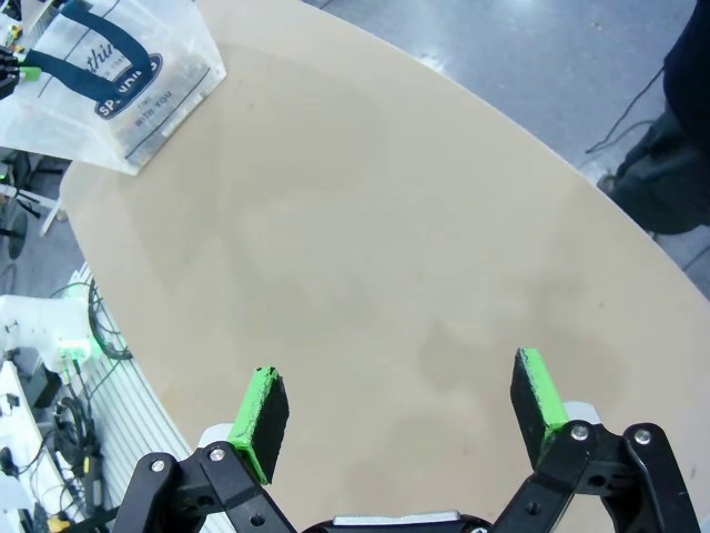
[INFO] depth to the spot at [159, 92] (metres): 0.514
[INFO] depth to the spot at [52, 190] (metres): 2.017
[INFO] depth to the spot at [215, 114] (metres): 0.569
[INFO] depth to the bag at [123, 78] (metres): 0.454
[INFO] depth to the spot at [194, 163] (metres): 0.566
